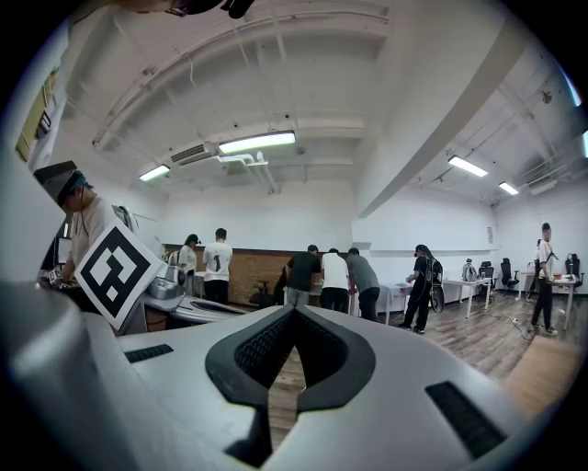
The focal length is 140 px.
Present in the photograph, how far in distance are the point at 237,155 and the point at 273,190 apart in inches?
49.83

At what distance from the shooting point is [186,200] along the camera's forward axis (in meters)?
3.286

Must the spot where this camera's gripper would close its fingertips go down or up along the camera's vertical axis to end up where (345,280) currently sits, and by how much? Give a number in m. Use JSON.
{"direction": "down", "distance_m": 0.547}

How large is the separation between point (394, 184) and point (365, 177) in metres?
0.746

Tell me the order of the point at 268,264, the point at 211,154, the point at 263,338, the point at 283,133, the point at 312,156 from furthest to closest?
the point at 268,264 > the point at 312,156 > the point at 211,154 > the point at 283,133 > the point at 263,338

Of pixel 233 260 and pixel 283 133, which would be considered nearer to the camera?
pixel 283 133

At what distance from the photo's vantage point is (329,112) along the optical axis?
1.547m

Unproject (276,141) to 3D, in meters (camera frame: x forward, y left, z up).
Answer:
(1.636, 0.259, 1.269)

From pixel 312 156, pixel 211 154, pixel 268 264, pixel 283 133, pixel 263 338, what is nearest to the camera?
pixel 263 338

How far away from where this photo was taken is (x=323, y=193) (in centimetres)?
291.0

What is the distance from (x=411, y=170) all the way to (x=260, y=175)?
2.287 metres

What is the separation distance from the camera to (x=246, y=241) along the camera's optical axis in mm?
2938

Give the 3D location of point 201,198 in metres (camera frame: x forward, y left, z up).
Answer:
(3.232, 2.521, 1.004)

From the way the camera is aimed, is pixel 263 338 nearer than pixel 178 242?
Yes

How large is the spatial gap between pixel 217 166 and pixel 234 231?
146.7 centimetres

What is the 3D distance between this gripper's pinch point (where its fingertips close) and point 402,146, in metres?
1.631

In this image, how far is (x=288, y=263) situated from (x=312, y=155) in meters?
2.042

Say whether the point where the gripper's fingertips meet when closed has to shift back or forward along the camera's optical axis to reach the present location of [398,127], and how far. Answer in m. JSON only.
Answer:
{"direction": "forward", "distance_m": 0.855}

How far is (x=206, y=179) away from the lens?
2.920 metres

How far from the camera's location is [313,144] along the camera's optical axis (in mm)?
2166

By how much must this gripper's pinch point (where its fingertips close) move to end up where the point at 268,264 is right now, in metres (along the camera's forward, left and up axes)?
(2.812, 0.569, -0.574)

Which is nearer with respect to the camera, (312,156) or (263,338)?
(263,338)

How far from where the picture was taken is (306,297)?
1935mm

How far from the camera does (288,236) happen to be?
285.5 cm

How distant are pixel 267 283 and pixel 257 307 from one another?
597mm

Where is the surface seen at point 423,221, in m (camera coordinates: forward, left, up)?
(2.549, -3.003, 0.336)

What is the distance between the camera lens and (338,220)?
2.783 metres
